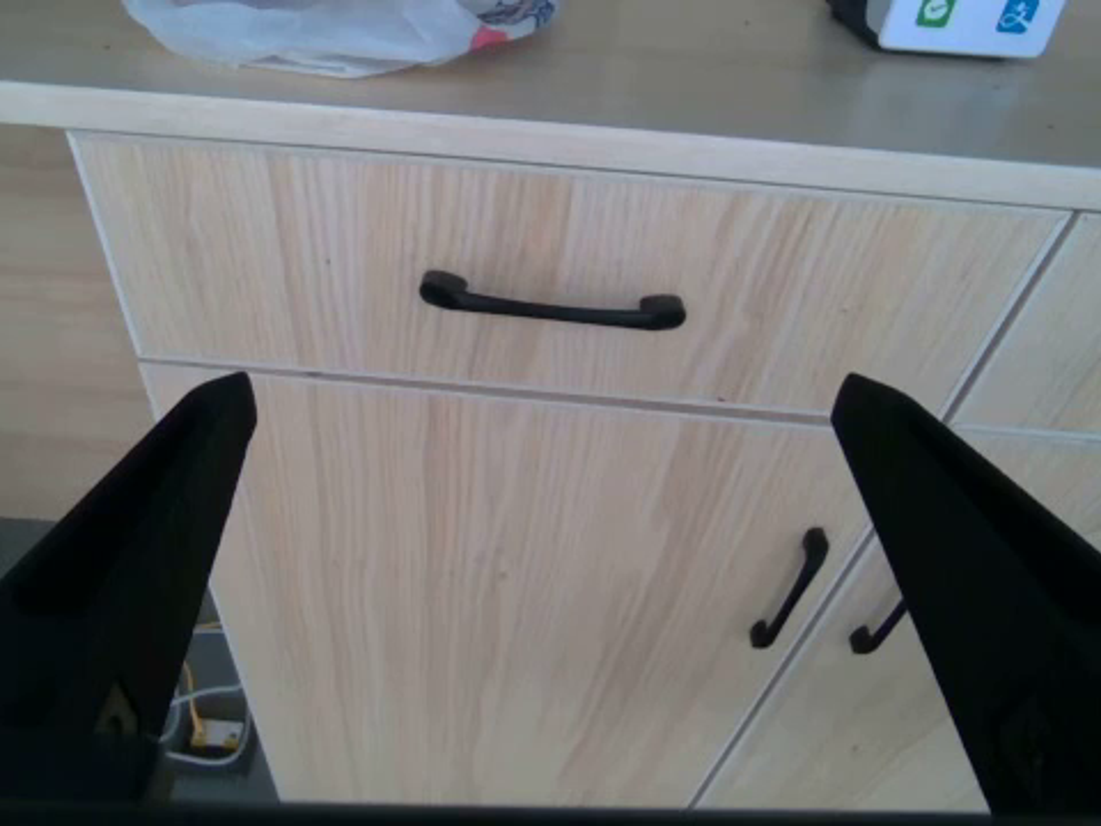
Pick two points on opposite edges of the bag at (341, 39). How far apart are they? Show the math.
Real size ≈ 16.4 cm
Edges: (157, 39), (517, 39)
Size in pixels = 517 - 157 = 360 px
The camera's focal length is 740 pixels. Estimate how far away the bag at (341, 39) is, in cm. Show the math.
Depth = focal length * real size / size in pixels = 740 * 16.4 / 360 = 33.7 cm
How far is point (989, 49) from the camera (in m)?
0.413
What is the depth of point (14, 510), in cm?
126.8
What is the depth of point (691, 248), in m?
0.349
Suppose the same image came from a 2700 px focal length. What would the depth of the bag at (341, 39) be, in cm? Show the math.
Depth = focal length * real size / size in pixels = 2700 * 16.4 / 360 = 123.0 cm
